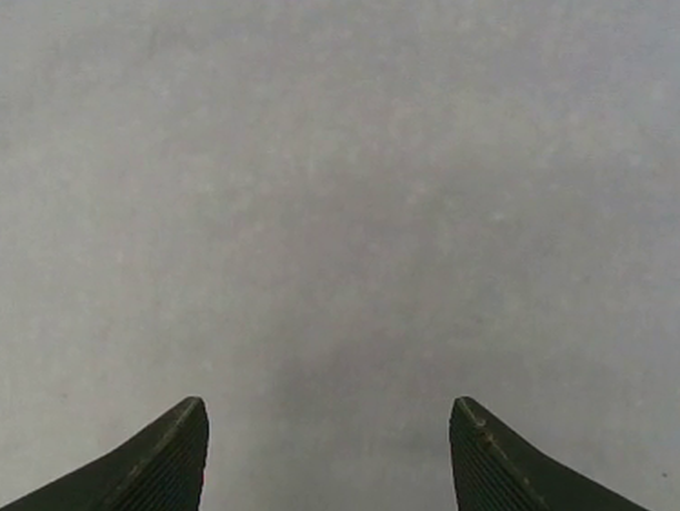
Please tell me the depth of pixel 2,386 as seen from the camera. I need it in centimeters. 21.8
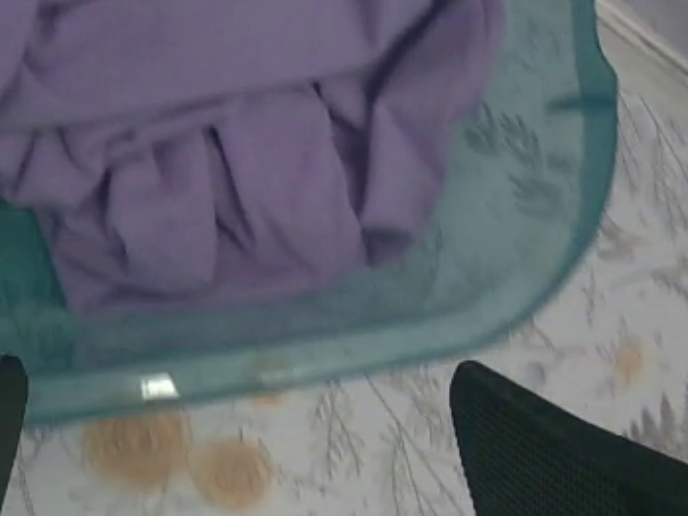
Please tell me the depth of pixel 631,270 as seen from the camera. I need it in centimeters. 36.5
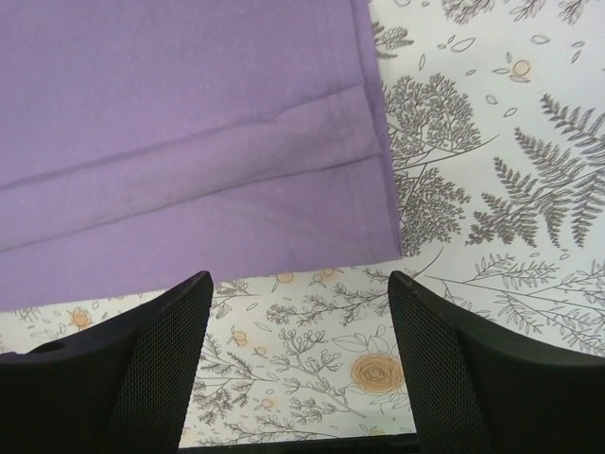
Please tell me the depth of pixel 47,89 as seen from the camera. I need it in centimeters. 22.8
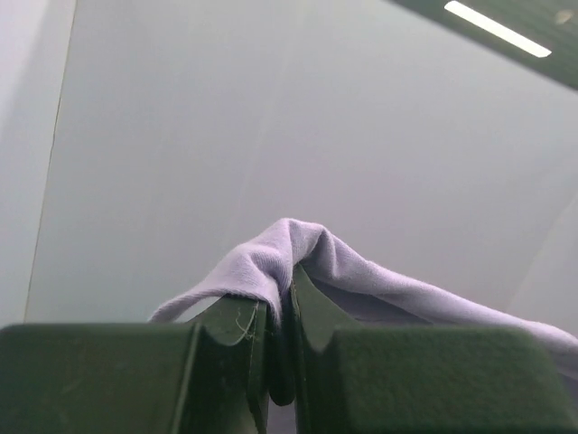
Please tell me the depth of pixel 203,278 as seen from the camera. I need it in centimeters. 83.4
